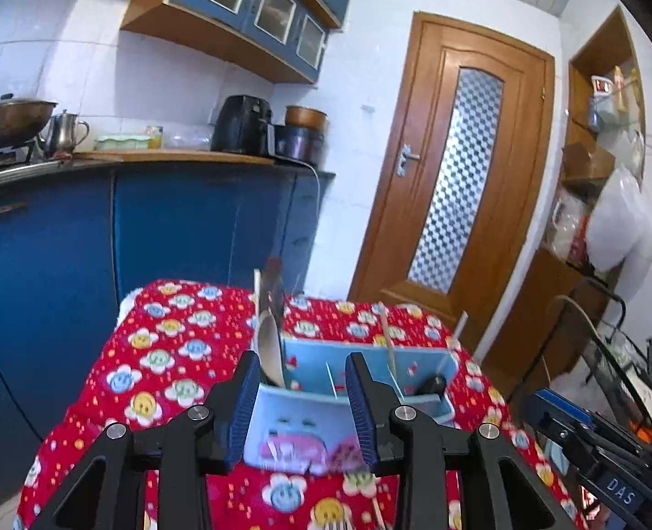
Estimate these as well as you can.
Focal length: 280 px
**Question:** Where in the image can you see the red flowered bench?
**Answer:** (160, 362)

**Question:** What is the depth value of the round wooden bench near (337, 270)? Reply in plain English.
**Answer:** I can't see the round wooden bench here.

**Question:** Guess how far pixel (467, 148) is from the lens. Reply in plain English.
**Answer:** 128.6 centimeters.

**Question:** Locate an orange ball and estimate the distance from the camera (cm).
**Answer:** This photo doesn't show any orange ball.

